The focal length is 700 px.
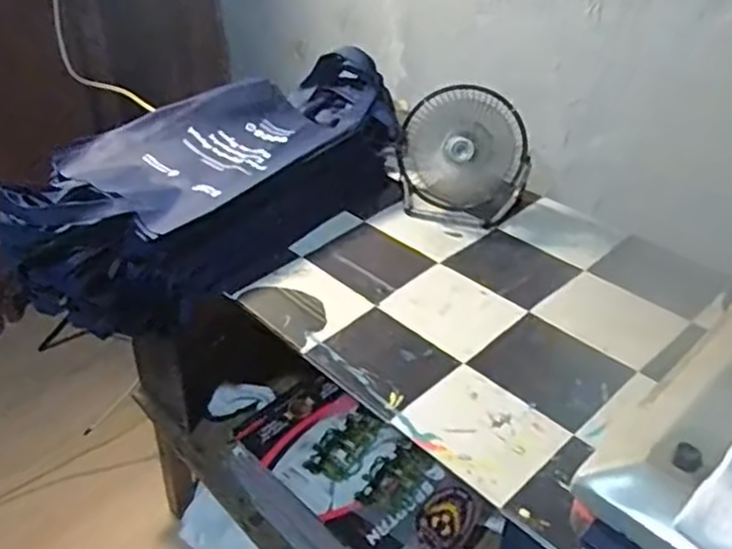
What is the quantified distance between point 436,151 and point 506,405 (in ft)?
1.470

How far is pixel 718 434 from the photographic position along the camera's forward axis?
0.508 meters

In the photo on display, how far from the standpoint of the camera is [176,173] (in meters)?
1.052

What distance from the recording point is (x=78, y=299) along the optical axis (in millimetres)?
953

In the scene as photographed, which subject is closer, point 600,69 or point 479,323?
point 479,323

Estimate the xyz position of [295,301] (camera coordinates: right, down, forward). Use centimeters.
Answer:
(-9.5, 3.5, 93.2)

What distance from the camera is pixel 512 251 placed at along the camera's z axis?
1038 mm

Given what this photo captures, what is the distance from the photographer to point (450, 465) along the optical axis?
29.17 inches

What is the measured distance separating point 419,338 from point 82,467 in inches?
44.46

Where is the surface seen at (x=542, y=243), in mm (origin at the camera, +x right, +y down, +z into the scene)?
(247, -46, 1060)

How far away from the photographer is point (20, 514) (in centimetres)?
155.0

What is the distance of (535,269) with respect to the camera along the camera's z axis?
1003 mm

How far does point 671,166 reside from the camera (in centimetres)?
108.4

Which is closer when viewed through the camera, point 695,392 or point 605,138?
point 695,392

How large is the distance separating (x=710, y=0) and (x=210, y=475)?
3.356 ft

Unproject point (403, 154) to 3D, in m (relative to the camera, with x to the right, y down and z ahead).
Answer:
(0.054, -0.189, 1.116)

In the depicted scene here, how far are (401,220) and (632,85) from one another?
0.386 metres

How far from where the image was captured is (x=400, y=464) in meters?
1.181

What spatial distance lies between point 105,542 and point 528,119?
1253mm

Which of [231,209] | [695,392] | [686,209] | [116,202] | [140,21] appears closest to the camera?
[695,392]

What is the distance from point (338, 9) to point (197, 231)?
2.252 feet

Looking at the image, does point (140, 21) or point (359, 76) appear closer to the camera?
point (359, 76)

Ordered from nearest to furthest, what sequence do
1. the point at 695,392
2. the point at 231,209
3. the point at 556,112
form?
the point at 695,392 < the point at 231,209 < the point at 556,112
